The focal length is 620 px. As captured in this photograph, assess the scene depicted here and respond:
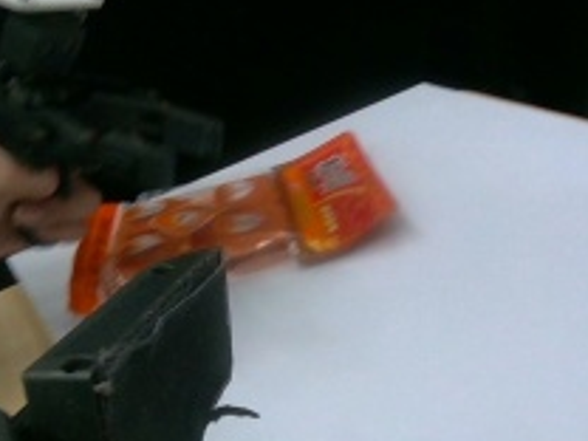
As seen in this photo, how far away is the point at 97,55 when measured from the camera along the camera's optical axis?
3.959ft

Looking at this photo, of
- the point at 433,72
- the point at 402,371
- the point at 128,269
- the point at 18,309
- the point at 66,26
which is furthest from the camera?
the point at 433,72

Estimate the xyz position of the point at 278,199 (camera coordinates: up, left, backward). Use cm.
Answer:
(1.8, 1.1, -54.4)

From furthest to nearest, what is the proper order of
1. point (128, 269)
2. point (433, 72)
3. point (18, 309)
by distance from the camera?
point (433, 72)
point (18, 309)
point (128, 269)

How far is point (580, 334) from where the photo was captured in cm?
33.5

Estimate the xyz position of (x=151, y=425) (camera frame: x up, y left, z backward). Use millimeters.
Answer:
(-24, 16, -74)

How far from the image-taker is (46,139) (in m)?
0.384

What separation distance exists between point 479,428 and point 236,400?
144 mm

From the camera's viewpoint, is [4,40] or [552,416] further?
[4,40]

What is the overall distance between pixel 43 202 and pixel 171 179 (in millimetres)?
95

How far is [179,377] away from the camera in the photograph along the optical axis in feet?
0.266

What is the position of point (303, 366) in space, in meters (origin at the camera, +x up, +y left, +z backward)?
(-0.089, -0.007, -0.377)

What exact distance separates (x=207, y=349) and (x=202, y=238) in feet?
1.380

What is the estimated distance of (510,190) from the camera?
49.7 centimetres

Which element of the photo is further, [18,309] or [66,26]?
[18,309]

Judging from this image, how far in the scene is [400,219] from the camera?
19.67 inches

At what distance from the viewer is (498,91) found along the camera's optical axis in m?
1.626

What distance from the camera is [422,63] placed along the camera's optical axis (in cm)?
160.5

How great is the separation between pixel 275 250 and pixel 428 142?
22.2 centimetres

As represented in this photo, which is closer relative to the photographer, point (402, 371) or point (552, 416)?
point (552, 416)

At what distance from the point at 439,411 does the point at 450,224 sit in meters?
0.191

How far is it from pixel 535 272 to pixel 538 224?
0.201 feet

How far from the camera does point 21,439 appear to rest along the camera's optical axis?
6.8 centimetres
